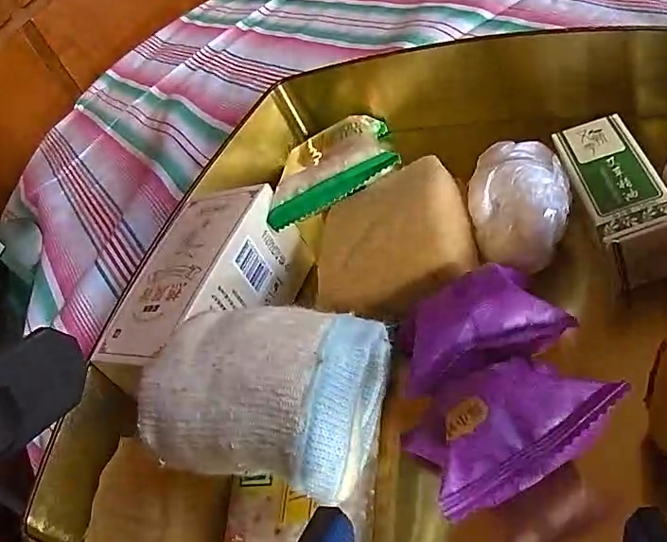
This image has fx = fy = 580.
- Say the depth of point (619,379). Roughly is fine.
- Its depth is about 18 cm.
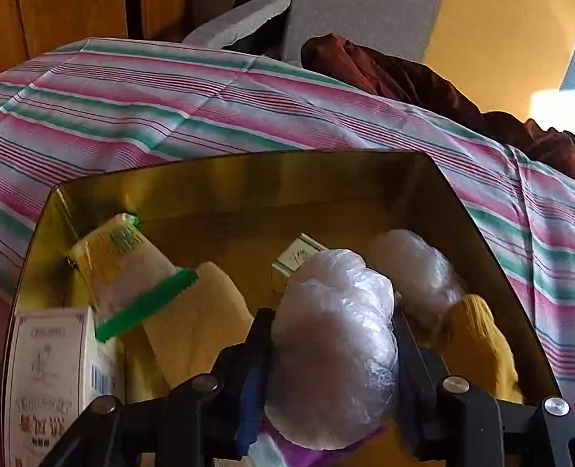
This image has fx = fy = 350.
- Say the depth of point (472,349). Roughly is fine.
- Its depth is about 14 cm.
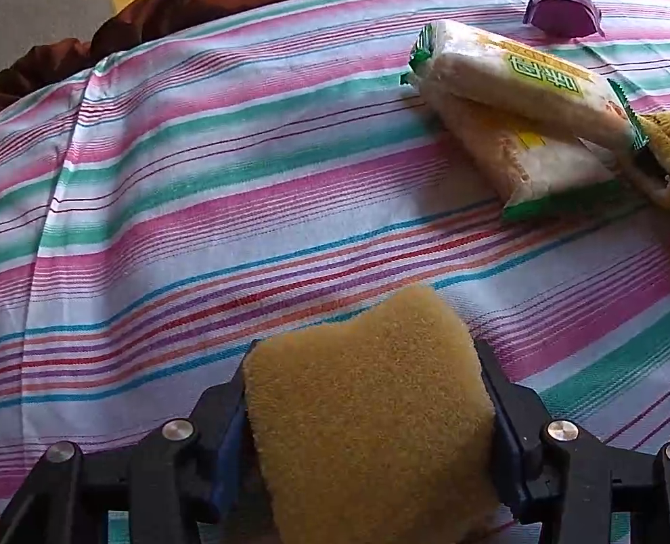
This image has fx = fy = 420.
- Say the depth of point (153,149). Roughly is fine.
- Its depth is about 20 cm.
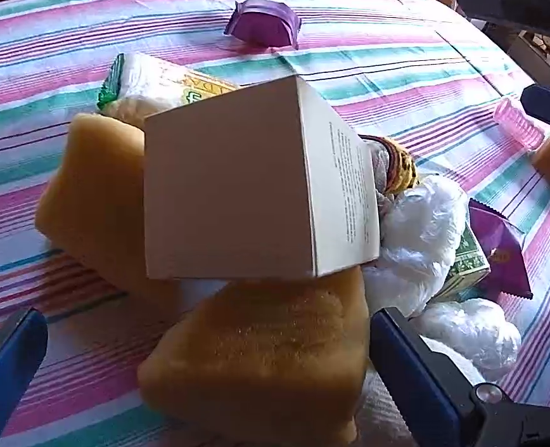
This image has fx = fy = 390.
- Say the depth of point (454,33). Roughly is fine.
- Its depth is about 53 cm.
